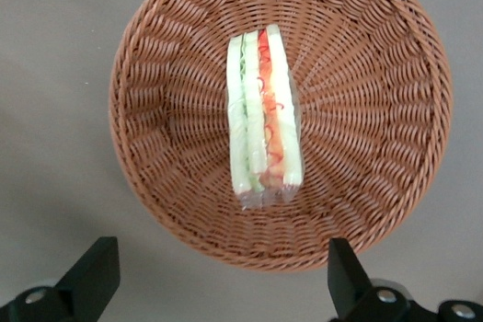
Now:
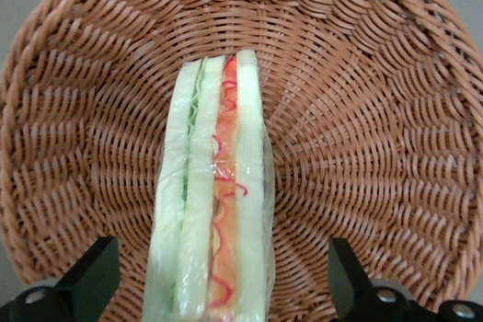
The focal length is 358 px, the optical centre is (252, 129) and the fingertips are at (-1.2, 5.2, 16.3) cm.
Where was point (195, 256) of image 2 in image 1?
[257, 141]
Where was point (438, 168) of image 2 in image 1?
[409, 93]
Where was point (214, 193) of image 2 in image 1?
[263, 110]
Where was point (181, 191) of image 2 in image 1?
[243, 111]
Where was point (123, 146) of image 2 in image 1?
[191, 102]
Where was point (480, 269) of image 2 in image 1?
[441, 154]
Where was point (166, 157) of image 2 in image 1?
[230, 94]
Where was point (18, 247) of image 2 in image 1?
[133, 170]
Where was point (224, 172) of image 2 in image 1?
[268, 97]
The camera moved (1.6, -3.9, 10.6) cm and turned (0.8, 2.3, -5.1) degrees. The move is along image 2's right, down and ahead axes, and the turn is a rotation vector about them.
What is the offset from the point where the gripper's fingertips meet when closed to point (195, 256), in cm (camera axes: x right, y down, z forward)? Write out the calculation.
In image 1: (257, 141)
Lens distortion: small
With the camera's turn undone = (257, 141) rotated by (-0.8, -2.3, 5.1) degrees = (241, 146)
Disparity in y = 146 - 256 = -110 px
Pixels from centre = 146 - 129 = 17 px
Depth = (focal length · move down - pixels from centre · move ahead) / disparity = (358 · (-3.9) - 17 · 10.6) / (-110) = (-1396.2 - 180.2) / (-110) = -1576.4 / (-110) = 14.3 cm
Right of the camera = (x - centre x) · depth / focal length = (195 - 252) · 14.3 / 358 = -2.3 cm
Down from the camera = (y - centre y) · depth / focal length = (256 - 129) · 14.3 / 358 = 5.1 cm
Offset = (right, down, depth) - fingertips = (-2.3, 5.1, 14.3) - (-1.2, 5.2, 16.3) = (-1.1, -0.1, -2.0) cm
Between the fingers? yes
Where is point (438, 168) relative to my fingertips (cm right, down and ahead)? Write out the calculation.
In image 1: (409, 93)
Lens distortion: small
With the camera's turn undone = (409, 93) rotated by (-0.8, -2.3, 5.1) degrees = (394, 112)
Disparity in y = 112 - 168 = -56 px
Pixels from centre = 112 - 129 = -17 px
Depth = (focal length · move down - pixels from centre · move ahead) / disparity = (358 · (-3.9) - (-17) · 10.6) / (-56) = (-1396.2 - (-180.2)) / (-56) = -1216 / (-56) = 21.7 cm
Right of the camera = (x - centre x) · depth / focal length = (438 - 252) · 21.7 / 358 = 11.3 cm
Down from the camera = (y - centre y) · depth / focal length = (168 - 129) · 21.7 / 358 = 2.4 cm
Offset = (right, down, depth) - fingertips = (11.3, 2.4, 21.7) - (-1.2, 5.2, 16.3) = (12.5, -2.8, 5.4) cm
Between the fingers? no
